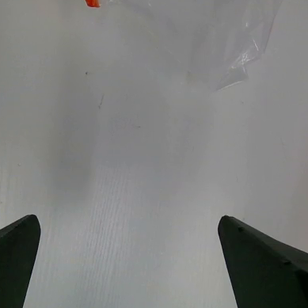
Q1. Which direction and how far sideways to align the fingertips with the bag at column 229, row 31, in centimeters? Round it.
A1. 11cm right

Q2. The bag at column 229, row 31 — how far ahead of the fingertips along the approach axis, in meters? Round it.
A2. 0.28m

